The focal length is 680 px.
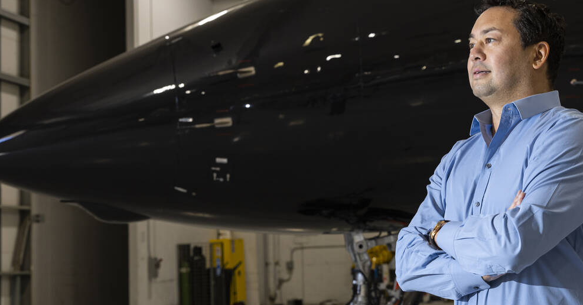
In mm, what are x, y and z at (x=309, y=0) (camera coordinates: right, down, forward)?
(104, -886, 3948)

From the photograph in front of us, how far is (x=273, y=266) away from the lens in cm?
1746

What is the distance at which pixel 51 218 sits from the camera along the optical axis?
12.7 meters

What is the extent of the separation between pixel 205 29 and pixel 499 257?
2809mm

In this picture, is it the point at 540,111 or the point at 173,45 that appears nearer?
the point at 540,111

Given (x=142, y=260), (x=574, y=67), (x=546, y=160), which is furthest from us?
(x=142, y=260)

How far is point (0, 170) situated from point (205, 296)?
37.2 feet

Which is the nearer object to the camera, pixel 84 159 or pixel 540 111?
pixel 540 111

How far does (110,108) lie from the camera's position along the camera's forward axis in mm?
3701

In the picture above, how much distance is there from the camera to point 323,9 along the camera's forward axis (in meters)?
3.87

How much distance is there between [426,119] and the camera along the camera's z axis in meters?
3.51

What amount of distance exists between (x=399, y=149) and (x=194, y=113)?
111 centimetres

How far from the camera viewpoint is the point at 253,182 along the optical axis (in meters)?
3.66

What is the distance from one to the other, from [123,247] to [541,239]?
14.3 metres

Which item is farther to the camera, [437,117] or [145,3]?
[145,3]

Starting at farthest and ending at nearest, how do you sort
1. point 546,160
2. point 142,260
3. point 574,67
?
point 142,260
point 574,67
point 546,160

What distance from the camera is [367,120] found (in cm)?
355

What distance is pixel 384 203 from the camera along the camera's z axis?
3.68 metres

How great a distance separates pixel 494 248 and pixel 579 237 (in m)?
0.24

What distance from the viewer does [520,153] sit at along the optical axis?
66.7 inches

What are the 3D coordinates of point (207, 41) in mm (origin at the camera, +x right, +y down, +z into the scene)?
(-480, -630, 3852)

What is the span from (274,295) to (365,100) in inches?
567

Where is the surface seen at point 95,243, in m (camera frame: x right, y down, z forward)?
(-4.07, 1.90, 14.16)
